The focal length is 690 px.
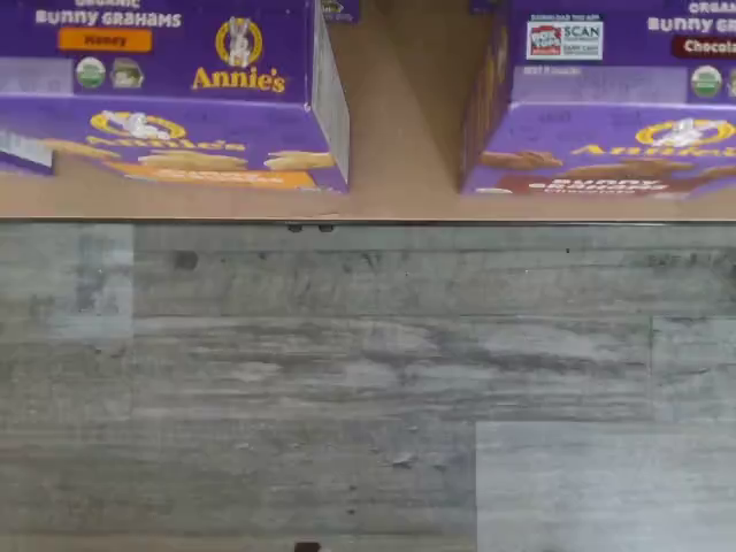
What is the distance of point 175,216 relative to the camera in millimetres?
440

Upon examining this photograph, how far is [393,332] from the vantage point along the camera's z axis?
50.1 cm

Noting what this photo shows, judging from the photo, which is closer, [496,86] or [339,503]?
[496,86]

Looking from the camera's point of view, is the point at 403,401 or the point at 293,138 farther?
the point at 403,401

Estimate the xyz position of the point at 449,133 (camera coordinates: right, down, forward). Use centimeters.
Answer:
(4.4, -9.6, 43.2)

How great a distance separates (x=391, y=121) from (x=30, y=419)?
336 mm

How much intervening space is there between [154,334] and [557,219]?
29.3 cm

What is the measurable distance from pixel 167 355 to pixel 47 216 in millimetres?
127

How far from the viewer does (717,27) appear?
228 millimetres

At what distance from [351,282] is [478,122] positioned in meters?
0.20

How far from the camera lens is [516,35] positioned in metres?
0.23

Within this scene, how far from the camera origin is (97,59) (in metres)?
0.23

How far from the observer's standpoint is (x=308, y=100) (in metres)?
0.24

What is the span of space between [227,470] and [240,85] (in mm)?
340

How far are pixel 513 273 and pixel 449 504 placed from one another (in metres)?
0.17

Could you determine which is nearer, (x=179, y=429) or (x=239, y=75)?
(x=239, y=75)

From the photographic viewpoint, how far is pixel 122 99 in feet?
0.78

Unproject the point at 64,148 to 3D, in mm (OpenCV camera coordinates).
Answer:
(-144, -64, 322)

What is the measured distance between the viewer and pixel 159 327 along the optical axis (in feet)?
1.66

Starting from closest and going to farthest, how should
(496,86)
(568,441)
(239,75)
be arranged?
(239,75), (496,86), (568,441)

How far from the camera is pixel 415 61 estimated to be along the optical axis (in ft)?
1.42

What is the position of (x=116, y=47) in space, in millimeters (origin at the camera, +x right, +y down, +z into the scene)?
(-88, -81, 235)

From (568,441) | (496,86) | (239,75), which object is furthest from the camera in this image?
(568,441)
